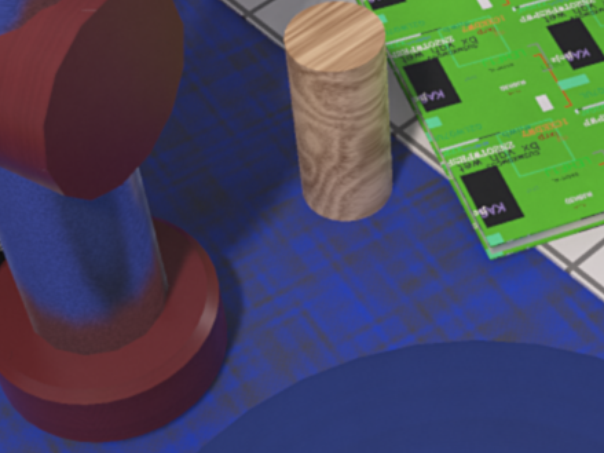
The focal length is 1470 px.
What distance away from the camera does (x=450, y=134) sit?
0.642 metres

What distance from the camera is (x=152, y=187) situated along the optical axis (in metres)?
0.651

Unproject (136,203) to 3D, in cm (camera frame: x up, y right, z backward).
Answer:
(0.8, -5.7, -51.7)

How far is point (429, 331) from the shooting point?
591mm

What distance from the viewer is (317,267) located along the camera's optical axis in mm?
616

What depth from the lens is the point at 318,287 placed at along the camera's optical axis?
1.998ft

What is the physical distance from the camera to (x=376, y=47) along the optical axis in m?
0.568

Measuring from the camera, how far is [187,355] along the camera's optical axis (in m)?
0.553

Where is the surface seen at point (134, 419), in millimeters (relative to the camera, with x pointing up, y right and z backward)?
(-72, -63, -557)

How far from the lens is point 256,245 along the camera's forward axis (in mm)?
626

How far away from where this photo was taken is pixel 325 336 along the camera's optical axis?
59.3 cm
